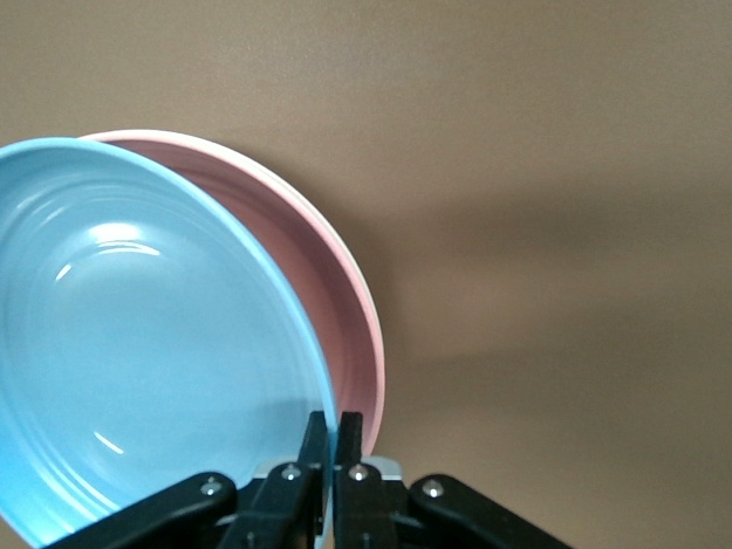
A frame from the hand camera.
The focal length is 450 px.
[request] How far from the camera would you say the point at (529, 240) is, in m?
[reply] I'd estimate 0.197 m.
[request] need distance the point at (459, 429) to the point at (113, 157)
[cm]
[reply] roughly 19.0 cm
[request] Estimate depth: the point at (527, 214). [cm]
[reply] 19.5 cm, roughly.
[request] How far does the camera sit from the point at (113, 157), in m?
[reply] 0.139 m from the camera.
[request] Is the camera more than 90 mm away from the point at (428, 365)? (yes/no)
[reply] yes
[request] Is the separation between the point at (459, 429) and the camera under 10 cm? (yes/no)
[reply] no
